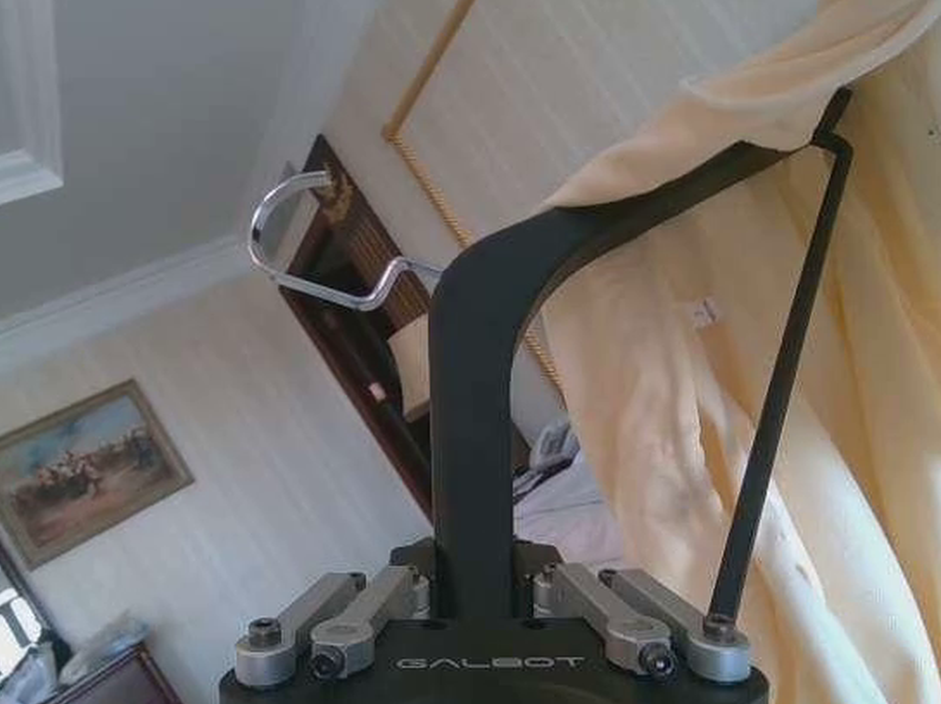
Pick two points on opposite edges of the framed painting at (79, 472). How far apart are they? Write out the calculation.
True size ≈ 61.6 cm
Edges: (48, 415), (110, 527)
Size in pixels = √((110 - 48)² + (527 - 415)²) = 128 px
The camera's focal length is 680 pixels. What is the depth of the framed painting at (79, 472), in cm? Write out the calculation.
Distance = focal length × true size / size in pixels = 680 × 61.6 / 128 = 327.2 cm
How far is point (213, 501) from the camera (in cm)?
344.4
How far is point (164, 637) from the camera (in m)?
3.152
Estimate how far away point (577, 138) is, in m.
2.014
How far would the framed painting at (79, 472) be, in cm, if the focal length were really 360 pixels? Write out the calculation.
Distance = focal length × true size / size in pixels = 360 × 61.6 / 128 = 173.2 cm
